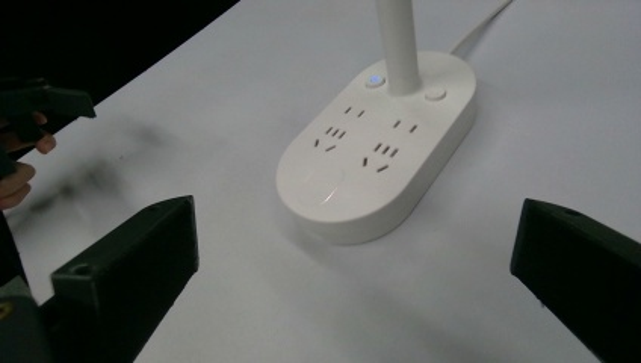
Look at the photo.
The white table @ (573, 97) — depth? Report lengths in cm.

That's 23.2 cm.

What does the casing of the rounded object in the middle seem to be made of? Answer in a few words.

Smooth, hard plastic

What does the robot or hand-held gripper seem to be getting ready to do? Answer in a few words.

Possibly press a button or use a socket

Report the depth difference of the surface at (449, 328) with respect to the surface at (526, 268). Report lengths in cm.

That's about 8.2 cm.

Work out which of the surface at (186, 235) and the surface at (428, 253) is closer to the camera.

The surface at (186, 235), I think.

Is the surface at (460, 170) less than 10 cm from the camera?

no

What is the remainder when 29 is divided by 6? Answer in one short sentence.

The remainder is 5.

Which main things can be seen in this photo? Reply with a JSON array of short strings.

["white power strip base with sockets", "white upright pole", "lit button", "unlit button", "white cord", "white tabletop", "dark gripper jaws", "person's fingers"]

